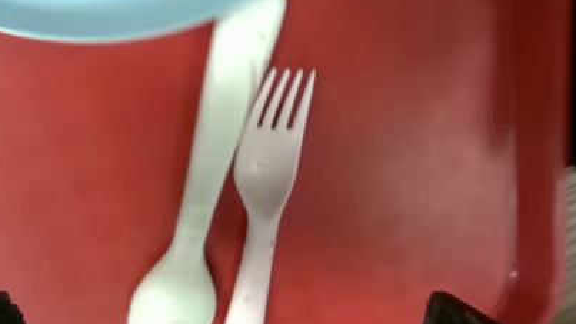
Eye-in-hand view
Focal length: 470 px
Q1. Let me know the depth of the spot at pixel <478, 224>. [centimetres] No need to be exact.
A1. 23 centimetres

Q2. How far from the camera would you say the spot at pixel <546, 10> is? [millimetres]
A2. 190 millimetres

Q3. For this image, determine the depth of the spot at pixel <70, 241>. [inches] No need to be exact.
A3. 6 inches

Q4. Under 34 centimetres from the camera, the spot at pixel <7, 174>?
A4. yes

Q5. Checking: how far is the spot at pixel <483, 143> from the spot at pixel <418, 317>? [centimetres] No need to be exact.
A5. 9 centimetres

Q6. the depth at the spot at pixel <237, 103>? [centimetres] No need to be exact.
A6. 16 centimetres

